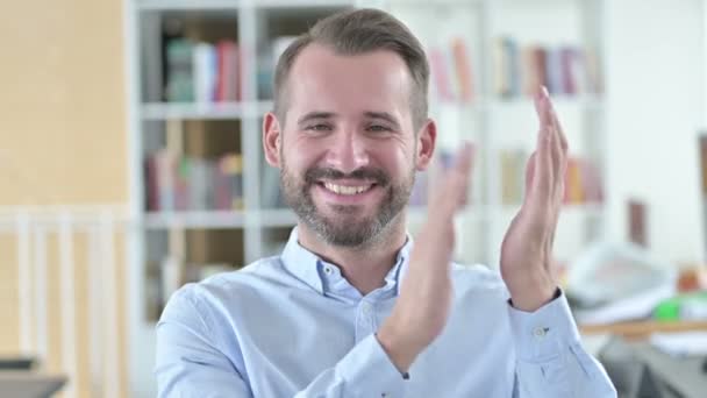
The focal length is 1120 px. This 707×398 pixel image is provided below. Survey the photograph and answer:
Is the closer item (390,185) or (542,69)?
(390,185)

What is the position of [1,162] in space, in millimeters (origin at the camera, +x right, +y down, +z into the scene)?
(-1431, -149, 4570)

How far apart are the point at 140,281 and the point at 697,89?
3.25 m

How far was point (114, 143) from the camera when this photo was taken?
15.0ft

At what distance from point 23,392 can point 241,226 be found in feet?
7.22

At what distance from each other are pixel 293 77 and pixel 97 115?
320 cm

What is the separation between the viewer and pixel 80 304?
15.4ft

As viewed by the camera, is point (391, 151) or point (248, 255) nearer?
point (391, 151)

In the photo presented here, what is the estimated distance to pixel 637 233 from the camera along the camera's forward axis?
5109mm

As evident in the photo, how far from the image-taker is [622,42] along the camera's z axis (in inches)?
240

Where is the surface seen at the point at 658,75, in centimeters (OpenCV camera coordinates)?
(165, -67, 608)

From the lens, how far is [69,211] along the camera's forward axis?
4566 mm

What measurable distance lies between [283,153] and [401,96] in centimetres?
18

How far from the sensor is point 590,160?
5.02 m

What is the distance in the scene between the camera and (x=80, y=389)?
4734 mm

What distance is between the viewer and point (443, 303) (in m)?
1.15

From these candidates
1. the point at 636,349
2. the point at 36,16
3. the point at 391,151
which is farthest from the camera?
the point at 36,16

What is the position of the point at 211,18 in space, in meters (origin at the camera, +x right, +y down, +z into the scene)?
(-0.61, -0.77, 4.80)

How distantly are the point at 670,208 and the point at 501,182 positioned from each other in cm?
167

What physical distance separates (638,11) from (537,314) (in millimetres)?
5079

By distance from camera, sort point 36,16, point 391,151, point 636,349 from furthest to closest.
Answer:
point 36,16, point 636,349, point 391,151

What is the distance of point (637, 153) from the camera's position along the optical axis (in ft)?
20.1

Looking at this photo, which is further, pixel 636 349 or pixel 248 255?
pixel 248 255
